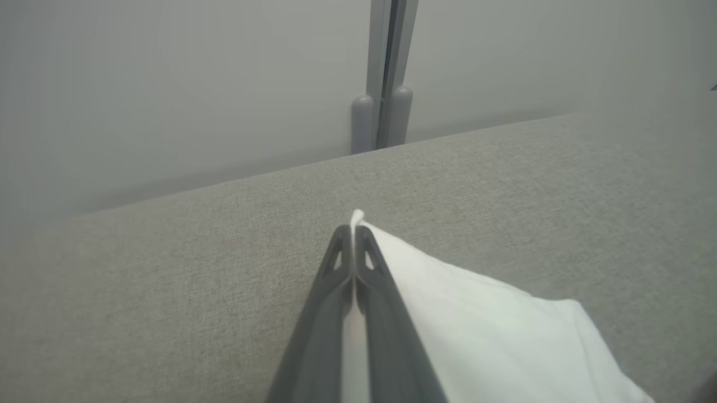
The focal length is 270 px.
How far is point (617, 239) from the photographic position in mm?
167

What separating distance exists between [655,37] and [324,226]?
2.696 feet

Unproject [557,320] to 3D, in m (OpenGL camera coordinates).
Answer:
(0.097, -0.051, -0.130)

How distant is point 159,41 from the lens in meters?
0.32

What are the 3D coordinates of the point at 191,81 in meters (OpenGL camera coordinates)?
(-0.226, 0.181, -0.369)

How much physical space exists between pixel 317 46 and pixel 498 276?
37.8cm

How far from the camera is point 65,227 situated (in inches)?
6.94

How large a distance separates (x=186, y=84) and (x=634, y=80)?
2.996 feet

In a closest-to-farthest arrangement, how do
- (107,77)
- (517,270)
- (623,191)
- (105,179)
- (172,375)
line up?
(172,375), (517,270), (623,191), (107,77), (105,179)

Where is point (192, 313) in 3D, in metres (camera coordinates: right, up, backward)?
(-0.083, -0.050, -0.138)

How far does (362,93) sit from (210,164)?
11.51 inches

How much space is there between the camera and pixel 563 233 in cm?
16.9

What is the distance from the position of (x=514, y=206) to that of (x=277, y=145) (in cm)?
41.6

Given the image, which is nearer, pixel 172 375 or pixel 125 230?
pixel 172 375

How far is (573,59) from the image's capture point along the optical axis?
523 millimetres

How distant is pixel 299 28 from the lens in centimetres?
35.5

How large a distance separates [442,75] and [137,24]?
438 millimetres

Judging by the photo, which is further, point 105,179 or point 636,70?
point 636,70

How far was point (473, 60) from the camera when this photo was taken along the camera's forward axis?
466 millimetres

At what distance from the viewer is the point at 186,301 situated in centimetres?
14.1

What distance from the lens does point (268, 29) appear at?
1.137 ft

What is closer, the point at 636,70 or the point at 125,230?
the point at 125,230

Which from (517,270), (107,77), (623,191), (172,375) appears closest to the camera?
(172,375)
